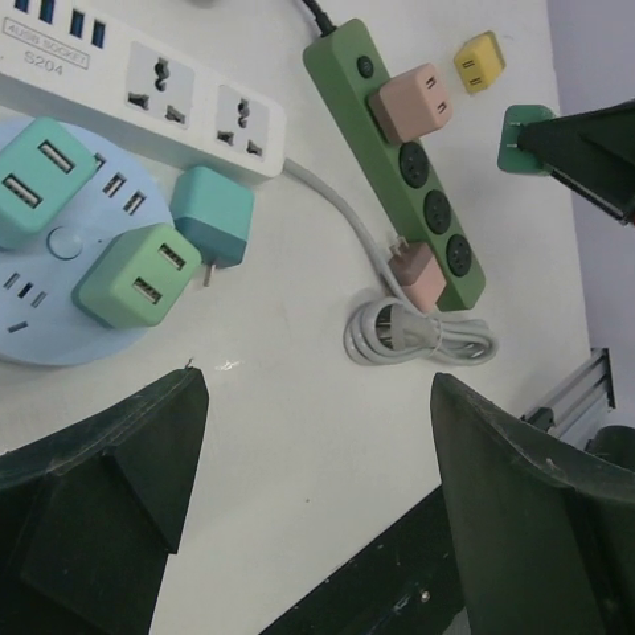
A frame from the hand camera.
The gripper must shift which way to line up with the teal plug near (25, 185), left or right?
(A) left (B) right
A
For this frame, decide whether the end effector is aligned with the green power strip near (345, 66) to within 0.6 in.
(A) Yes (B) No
B
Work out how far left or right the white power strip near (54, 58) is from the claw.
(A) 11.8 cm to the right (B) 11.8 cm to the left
B
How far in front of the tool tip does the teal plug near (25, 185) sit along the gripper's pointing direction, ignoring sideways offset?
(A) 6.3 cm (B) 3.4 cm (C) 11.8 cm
A
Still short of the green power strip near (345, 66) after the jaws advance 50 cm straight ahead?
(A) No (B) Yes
A
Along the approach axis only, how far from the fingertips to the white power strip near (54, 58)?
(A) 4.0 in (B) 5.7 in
B
